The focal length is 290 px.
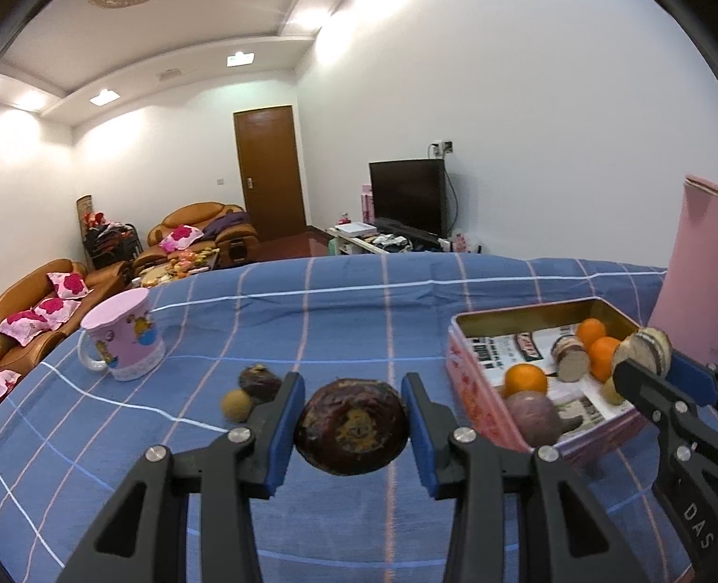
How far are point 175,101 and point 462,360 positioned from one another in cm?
475.6

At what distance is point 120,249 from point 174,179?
1.261 metres

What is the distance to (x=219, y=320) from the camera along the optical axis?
0.333 metres

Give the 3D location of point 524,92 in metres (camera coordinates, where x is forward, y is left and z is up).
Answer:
(0.905, -0.745, 0.905)

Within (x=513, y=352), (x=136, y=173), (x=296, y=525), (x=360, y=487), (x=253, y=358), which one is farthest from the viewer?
(x=136, y=173)

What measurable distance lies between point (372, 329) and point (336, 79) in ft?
10.242

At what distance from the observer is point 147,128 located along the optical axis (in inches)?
110.42

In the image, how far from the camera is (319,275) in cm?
33.7

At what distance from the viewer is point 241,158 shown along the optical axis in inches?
143.99

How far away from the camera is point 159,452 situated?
58 millimetres

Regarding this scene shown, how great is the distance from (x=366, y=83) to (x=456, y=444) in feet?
8.733

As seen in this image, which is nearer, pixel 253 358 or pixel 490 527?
pixel 490 527

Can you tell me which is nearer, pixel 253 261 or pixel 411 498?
pixel 411 498

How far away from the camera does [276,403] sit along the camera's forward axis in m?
0.093

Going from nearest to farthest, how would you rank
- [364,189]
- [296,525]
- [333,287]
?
[296,525], [333,287], [364,189]

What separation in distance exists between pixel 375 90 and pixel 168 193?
3.149m

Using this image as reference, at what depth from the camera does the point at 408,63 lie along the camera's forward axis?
148.1cm

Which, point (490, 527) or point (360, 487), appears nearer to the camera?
point (490, 527)

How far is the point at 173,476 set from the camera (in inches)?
2.18

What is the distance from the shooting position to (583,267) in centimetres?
29.9

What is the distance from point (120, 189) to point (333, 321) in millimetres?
4516

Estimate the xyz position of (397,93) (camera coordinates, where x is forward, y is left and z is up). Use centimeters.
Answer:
(172.1, -28.2, 143.6)

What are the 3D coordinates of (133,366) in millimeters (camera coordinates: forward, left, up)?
(249, 261, -82)
